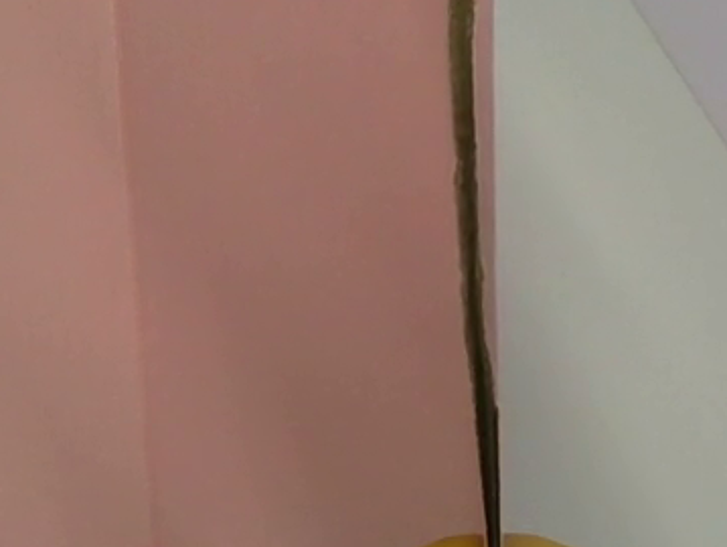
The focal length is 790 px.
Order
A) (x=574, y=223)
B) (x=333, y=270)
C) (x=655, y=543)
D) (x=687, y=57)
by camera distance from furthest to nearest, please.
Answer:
1. (x=687, y=57)
2. (x=574, y=223)
3. (x=655, y=543)
4. (x=333, y=270)

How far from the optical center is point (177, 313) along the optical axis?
13.5 centimetres

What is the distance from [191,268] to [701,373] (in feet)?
1.040

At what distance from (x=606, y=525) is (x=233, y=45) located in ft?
0.841

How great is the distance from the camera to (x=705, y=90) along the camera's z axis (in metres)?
0.476

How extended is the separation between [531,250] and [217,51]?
0.820 ft

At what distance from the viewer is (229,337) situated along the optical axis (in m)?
0.131

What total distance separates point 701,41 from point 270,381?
1.435 feet

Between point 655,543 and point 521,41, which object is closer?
point 655,543

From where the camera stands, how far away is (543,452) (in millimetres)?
310

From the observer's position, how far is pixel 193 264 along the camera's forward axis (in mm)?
132

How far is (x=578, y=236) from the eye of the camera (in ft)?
1.231

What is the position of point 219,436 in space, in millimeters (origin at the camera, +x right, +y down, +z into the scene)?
(-23, 27, 133)

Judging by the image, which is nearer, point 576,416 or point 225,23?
point 225,23

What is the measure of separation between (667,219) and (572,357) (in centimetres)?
12.7

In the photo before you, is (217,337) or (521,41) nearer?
(217,337)

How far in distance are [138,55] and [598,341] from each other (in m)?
0.269

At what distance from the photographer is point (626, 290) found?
1.231 feet

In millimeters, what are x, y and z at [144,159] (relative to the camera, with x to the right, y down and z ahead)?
(-35, -19, 134)

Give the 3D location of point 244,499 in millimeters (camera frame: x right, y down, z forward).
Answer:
(-19, 37, 132)

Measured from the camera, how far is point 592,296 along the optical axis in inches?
14.24

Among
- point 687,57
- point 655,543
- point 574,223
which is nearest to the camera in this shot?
point 655,543

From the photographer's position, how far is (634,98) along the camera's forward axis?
1.481 feet
